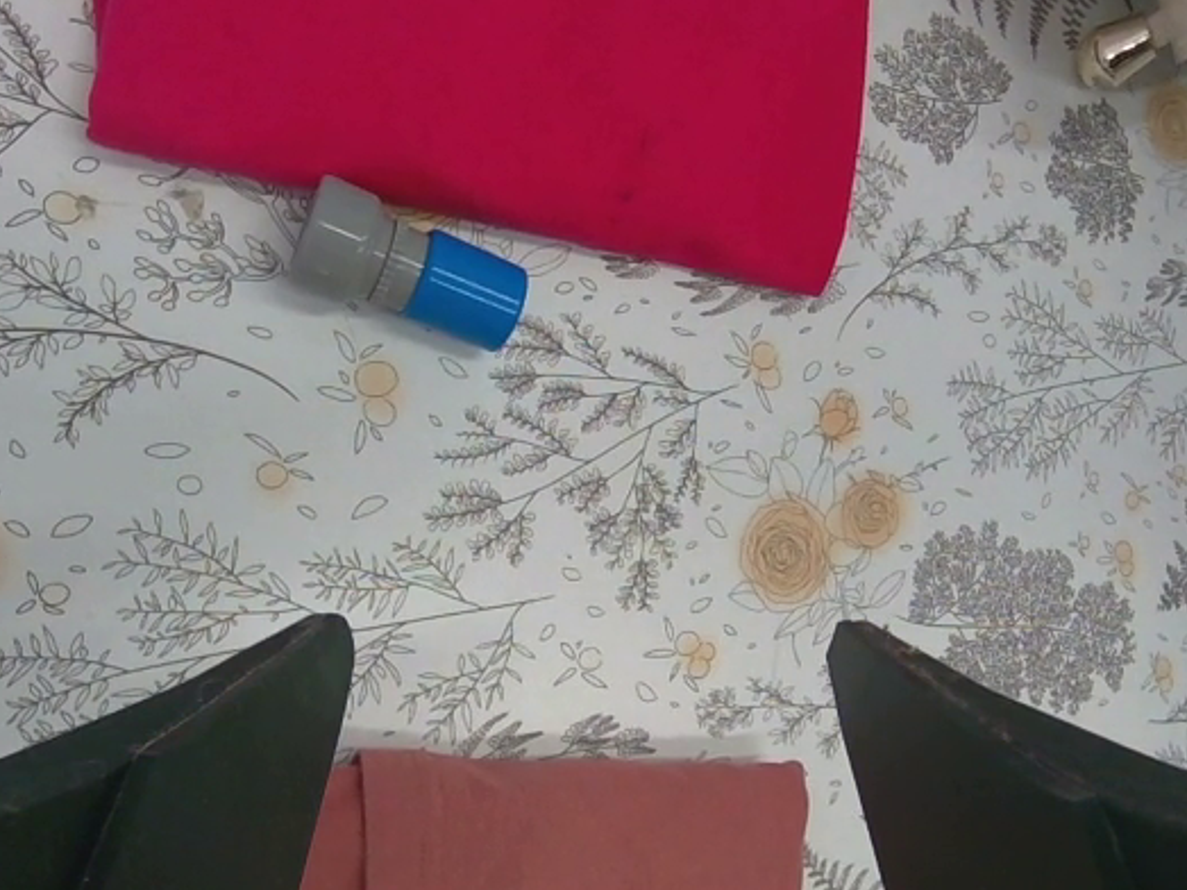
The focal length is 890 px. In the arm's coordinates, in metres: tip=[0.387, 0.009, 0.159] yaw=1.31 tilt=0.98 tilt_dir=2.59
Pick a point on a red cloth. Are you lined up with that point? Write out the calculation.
Red cloth: at (663, 119)
Spot straight below the gripper: (419, 605)
Gap right in the picture ≈ 0.072 m
Gap up in the picture ≈ 0.158 m
Picture right, in the arm's axes = (cos(yaw), sin(yaw)) = (cos(1.31), sin(1.31)) = (0.258, 0.966)
Picture up, in the arm's axes = (-sin(yaw), cos(yaw)) = (-0.966, 0.258)
Move = gap right · picture right + gap up · picture up = 0.072 · (0.258, 0.966) + 0.158 · (-0.966, 0.258) = (-0.134, 0.110) m
Target = tip + move = (0.387, 0.009) + (-0.134, 0.110) = (0.253, 0.119) m
Length of the move = √((-0.134)² + 0.110²) = 0.173 m
Lined up (within 0.02 m)? 0.173 ≥ 0.02, so no
